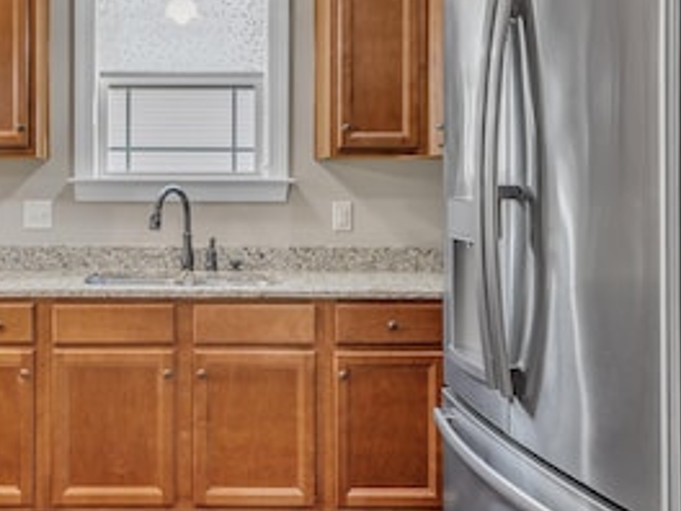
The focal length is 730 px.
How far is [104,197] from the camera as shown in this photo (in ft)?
10.1

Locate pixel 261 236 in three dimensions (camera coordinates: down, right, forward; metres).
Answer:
(-0.09, -0.37, 3.28)

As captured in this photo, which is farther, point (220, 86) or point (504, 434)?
point (220, 86)

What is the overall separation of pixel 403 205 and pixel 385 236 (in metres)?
0.16

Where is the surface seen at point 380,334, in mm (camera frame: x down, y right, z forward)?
(270, 114, 2786)

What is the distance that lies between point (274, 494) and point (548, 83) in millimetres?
1827

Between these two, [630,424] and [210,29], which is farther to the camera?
[210,29]

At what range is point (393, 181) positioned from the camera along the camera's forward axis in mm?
3393

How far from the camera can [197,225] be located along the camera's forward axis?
3211 mm

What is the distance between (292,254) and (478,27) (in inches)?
66.9

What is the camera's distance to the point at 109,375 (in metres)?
2.58

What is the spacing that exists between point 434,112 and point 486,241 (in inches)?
55.5

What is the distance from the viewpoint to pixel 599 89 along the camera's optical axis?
4.58ft

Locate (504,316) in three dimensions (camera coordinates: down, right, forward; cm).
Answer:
(12, 32, 168)

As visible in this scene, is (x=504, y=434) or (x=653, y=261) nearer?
(x=653, y=261)

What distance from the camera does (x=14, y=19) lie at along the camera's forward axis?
261 centimetres

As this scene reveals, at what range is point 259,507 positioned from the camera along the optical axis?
2740mm

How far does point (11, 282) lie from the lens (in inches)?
104

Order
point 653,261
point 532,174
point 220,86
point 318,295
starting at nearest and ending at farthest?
1. point 653,261
2. point 532,174
3. point 318,295
4. point 220,86

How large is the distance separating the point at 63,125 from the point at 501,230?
2.11 meters

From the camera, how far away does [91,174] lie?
3080 millimetres

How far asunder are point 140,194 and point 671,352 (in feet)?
7.55

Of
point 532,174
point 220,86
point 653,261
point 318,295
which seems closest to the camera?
point 653,261
